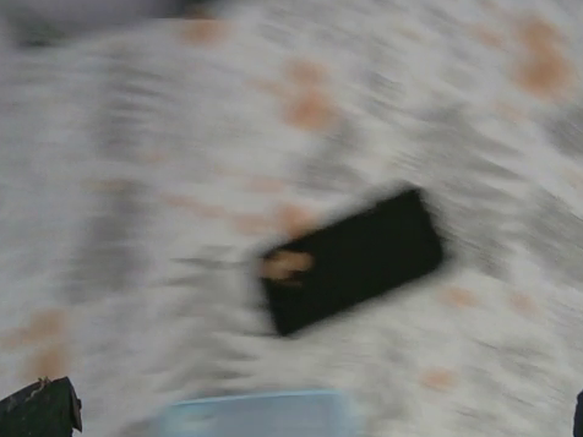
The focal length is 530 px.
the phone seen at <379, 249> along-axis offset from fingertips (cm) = 28.6
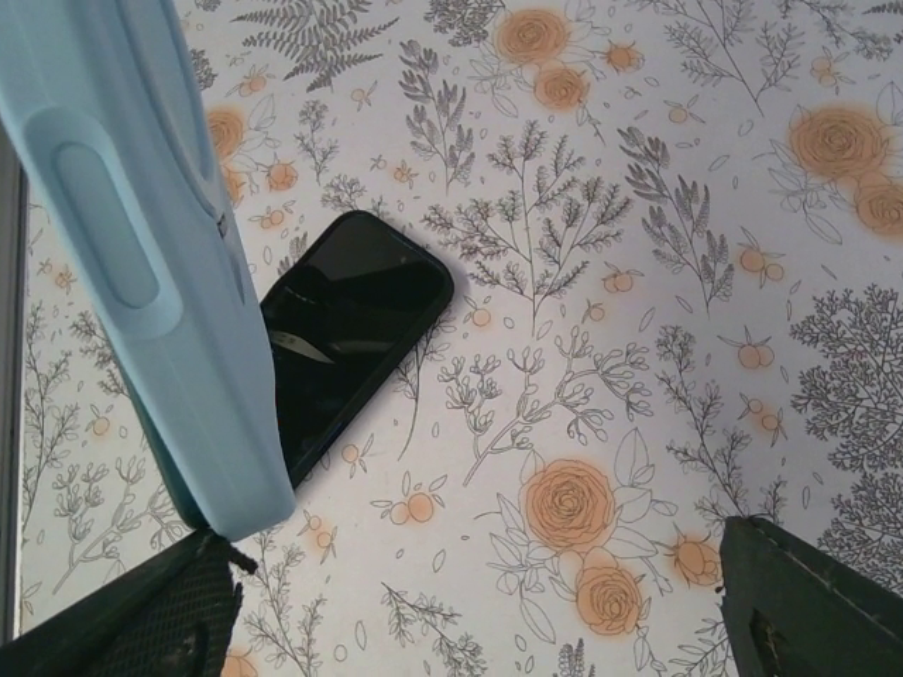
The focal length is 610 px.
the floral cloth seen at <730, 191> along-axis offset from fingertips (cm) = 23.1
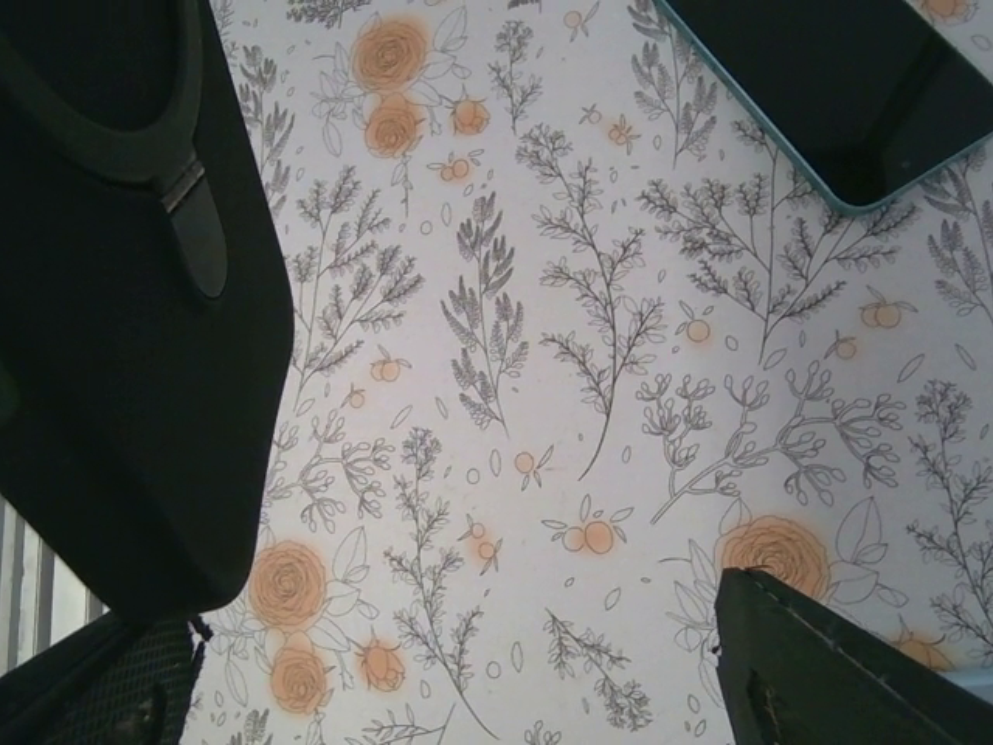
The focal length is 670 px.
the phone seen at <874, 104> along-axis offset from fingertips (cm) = 21.4
